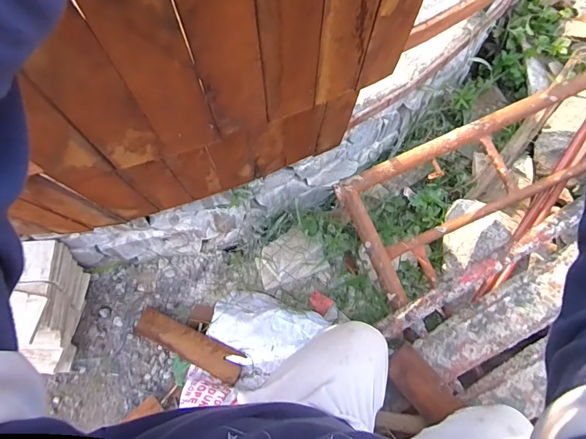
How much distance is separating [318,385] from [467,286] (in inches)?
15.35

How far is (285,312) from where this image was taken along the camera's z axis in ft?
3.499

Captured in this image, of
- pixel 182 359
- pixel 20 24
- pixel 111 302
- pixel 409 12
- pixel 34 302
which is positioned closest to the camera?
pixel 20 24

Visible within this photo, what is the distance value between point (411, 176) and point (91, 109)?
993 millimetres

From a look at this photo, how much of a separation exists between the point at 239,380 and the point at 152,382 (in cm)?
27.9

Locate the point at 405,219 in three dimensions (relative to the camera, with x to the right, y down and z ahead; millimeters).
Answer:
(343, -1, 1157)

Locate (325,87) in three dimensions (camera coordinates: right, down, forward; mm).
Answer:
(50, -203, 590)

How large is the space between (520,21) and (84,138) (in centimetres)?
132.4

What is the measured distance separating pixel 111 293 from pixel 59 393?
296 millimetres

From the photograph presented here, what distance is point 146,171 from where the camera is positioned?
703mm

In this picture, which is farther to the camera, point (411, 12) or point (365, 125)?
point (365, 125)

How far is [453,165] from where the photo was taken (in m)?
1.231

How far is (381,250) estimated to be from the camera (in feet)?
2.965

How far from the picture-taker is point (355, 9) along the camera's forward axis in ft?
1.524

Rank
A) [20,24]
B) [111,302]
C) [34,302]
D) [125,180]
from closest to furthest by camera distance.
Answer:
[20,24] < [125,180] < [34,302] < [111,302]

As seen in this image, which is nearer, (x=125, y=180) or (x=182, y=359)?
(x=125, y=180)

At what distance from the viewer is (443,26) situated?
2.029ft

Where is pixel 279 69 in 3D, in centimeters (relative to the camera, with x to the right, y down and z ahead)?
(-1.7, -19.6, 50.5)

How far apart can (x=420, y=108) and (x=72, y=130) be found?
95.4 cm

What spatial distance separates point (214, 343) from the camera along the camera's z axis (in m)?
1.054

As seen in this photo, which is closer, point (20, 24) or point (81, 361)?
point (20, 24)

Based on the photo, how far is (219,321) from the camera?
3.527ft

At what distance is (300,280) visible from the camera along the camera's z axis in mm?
1154
